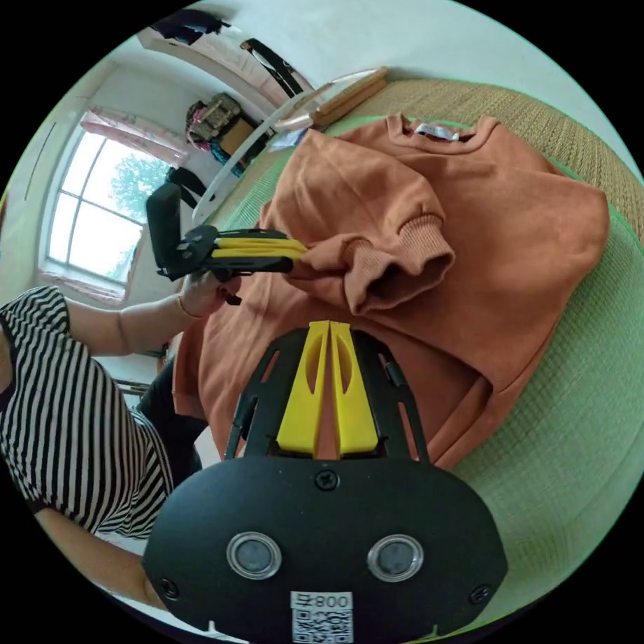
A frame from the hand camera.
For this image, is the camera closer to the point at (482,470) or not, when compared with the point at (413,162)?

yes

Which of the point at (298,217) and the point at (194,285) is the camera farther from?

the point at (298,217)

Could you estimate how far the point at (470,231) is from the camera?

approx. 16.0 cm

